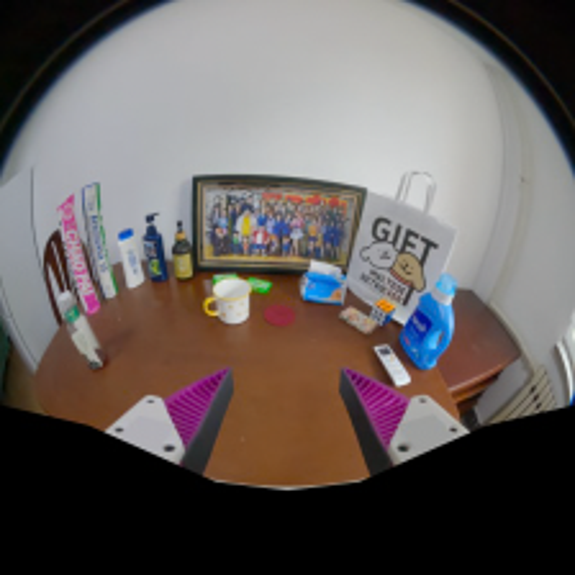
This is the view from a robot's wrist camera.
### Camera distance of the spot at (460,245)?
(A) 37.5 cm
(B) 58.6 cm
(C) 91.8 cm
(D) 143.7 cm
C

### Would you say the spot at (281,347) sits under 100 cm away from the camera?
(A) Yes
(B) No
A

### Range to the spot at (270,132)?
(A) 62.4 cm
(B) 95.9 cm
A

